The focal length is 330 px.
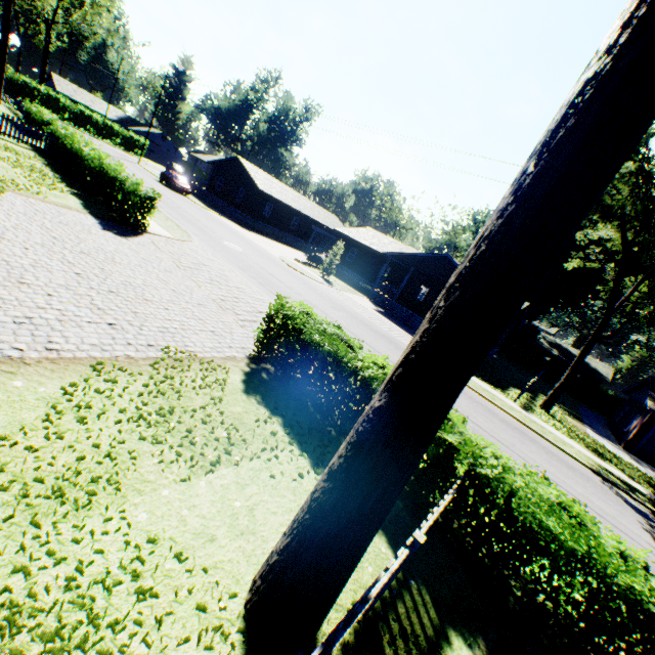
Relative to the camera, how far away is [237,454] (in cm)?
532

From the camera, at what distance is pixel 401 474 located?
279cm

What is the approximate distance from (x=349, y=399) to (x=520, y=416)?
47.2 feet

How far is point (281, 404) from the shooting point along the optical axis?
24.0 ft

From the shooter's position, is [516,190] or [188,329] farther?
[188,329]

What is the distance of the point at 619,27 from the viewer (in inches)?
76.2

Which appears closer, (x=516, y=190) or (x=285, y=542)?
(x=516, y=190)

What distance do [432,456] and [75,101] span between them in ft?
268

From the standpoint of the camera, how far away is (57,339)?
5.74 meters

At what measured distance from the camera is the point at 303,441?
253 inches

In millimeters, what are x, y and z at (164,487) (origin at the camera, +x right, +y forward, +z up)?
(-2093, 4199, -2054)

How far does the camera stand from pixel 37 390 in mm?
4598

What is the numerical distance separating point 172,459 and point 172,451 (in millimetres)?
97

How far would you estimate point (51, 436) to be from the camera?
13.4 feet

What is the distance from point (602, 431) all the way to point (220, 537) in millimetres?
33749

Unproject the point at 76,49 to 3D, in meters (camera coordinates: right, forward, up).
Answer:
(-59.27, 77.25, 65.54)

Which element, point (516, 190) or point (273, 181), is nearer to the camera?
point (516, 190)

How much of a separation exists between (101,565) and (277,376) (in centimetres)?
545

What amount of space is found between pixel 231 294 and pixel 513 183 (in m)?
11.4

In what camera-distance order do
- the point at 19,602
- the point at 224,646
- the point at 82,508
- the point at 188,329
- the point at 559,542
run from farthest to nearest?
the point at 188,329
the point at 559,542
the point at 82,508
the point at 224,646
the point at 19,602

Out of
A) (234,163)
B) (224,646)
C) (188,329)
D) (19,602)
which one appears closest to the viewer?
(19,602)

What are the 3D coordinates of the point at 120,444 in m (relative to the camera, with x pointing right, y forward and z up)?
(-2.82, 4.45, -1.59)

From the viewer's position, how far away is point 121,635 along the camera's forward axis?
280 cm
